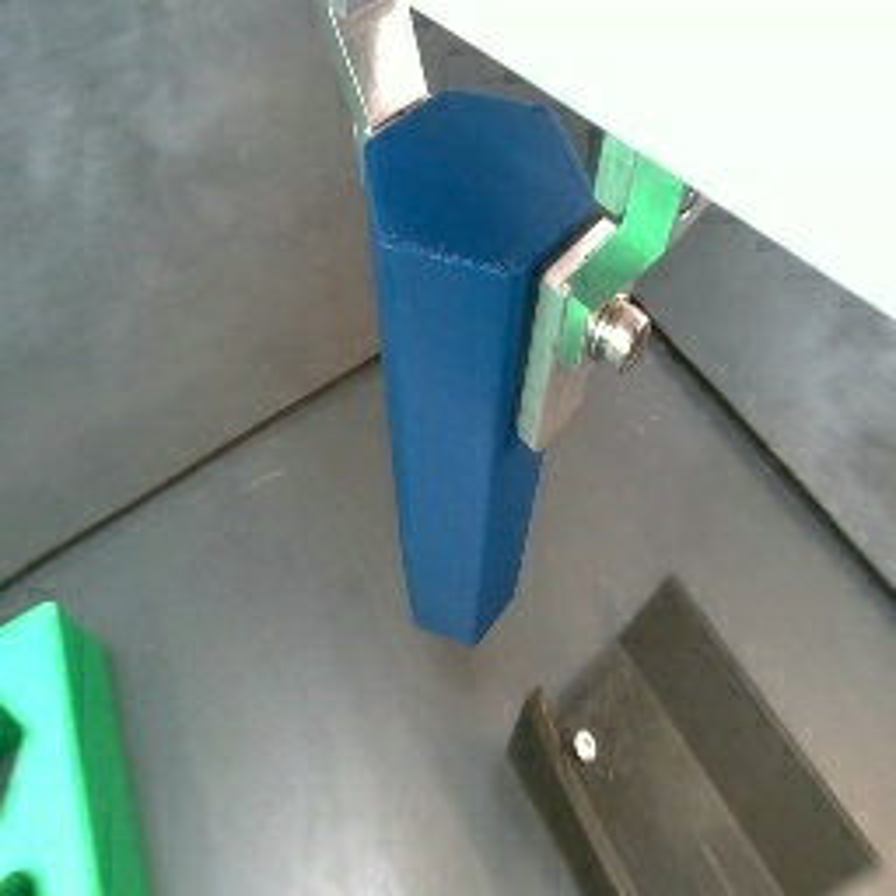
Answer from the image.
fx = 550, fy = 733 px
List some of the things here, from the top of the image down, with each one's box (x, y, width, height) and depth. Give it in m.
- black metal bracket: [511, 581, 364, 315], 0.270 m
- green plastic block: [0, 602, 147, 294], 0.219 m

